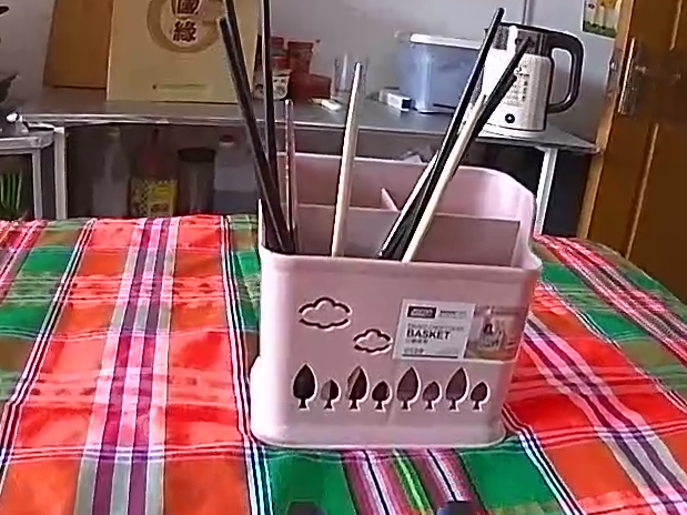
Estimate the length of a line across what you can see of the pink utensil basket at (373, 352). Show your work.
Real size ≈ 14.0 cm
Opposite edges: (260, 297), (526, 318)
Apparent size = sqrt((526 - 260)^2 + (318 - 297)^2) = 267 px
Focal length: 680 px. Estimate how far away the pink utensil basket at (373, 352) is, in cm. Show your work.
Distance from the camera = focal length * real size / apparent size = 680 * 14.0 / 267 = 35.7 cm
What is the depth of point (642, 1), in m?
1.30
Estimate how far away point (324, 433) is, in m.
0.37
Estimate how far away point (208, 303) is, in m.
0.51
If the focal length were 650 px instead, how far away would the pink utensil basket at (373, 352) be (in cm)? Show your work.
Distance from the camera = focal length * real size / apparent size = 650 * 14.0 / 267 = 34.1 cm
